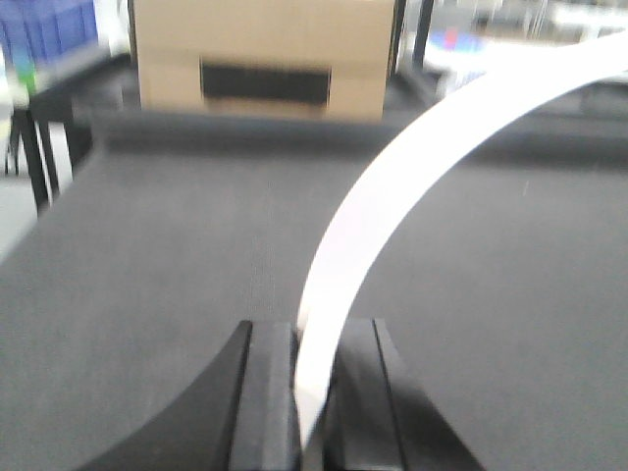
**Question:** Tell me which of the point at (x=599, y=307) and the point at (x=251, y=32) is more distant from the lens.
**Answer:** the point at (x=251, y=32)

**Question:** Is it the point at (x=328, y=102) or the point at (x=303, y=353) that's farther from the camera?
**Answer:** the point at (x=328, y=102)

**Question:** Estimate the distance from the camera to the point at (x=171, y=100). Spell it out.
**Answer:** ninety-one centimetres

